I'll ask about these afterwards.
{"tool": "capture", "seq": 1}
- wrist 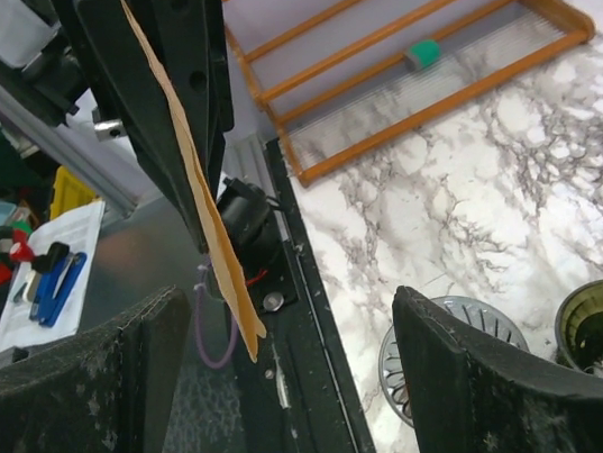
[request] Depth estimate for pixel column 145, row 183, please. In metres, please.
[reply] Around 0.854 metres.
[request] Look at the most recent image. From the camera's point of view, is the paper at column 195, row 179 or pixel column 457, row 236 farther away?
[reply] Looks like pixel column 457, row 236.
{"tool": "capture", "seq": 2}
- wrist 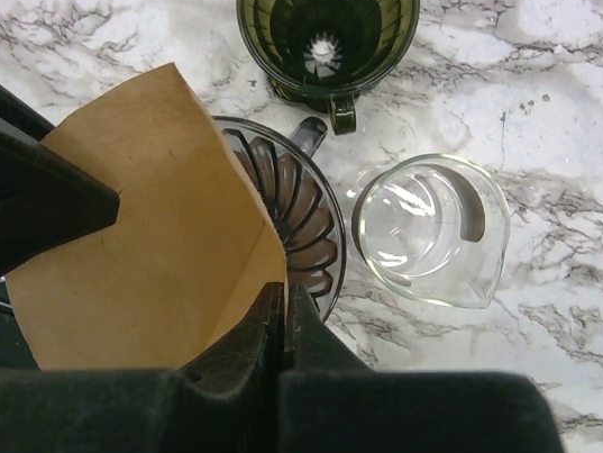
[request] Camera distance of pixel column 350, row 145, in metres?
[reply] Looks like 0.342 metres.
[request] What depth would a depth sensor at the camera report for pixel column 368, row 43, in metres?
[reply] Roughly 0.298 metres from the viewpoint.
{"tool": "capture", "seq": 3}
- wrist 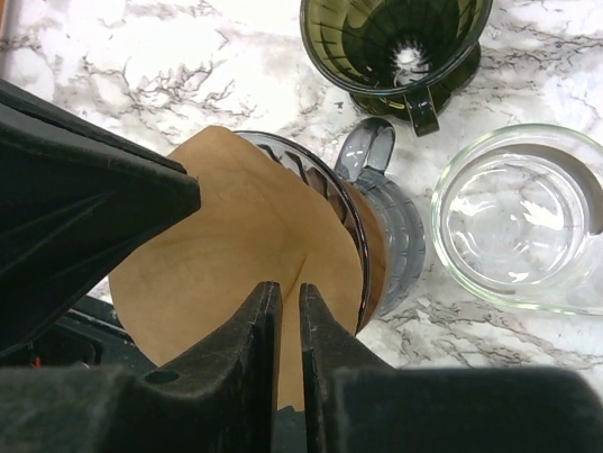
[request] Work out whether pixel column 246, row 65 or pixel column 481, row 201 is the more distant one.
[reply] That's pixel column 246, row 65.
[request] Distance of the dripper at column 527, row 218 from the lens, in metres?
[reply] The camera is 0.288 metres from the dripper at column 527, row 218.
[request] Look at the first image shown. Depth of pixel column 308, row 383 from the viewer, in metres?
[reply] I'd say 0.533 metres.
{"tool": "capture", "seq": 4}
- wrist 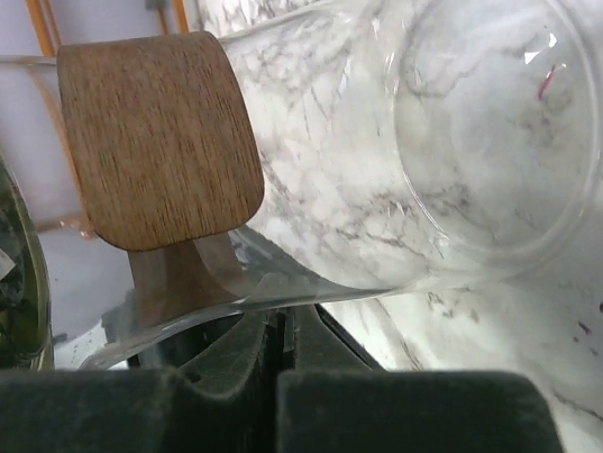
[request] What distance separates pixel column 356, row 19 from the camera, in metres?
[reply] Roughly 0.181 metres.
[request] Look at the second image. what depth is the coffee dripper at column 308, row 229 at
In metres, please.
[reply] It's 0.189 metres away.
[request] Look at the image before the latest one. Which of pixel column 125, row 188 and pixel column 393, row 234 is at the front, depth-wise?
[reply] Pixel column 125, row 188 is nearer.
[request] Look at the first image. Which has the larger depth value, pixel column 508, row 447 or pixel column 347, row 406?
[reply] Looks like pixel column 347, row 406.
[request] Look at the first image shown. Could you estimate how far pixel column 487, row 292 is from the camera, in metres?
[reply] I'd say 0.510 metres.
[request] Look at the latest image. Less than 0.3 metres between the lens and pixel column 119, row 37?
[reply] no
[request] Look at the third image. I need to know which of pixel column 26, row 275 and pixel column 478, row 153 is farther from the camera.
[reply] It would be pixel column 478, row 153.
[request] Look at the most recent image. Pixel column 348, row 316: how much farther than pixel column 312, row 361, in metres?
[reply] Pixel column 348, row 316 is farther by 0.195 metres.
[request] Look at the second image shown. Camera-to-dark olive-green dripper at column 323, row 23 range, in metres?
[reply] Somewhere near 0.325 metres.
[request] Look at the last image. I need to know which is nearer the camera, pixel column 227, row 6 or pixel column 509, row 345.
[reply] It's pixel column 509, row 345.
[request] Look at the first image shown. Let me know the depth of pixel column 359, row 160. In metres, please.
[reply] Roughly 0.716 metres from the viewpoint.
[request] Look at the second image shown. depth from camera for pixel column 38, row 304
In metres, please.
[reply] Around 0.138 metres.
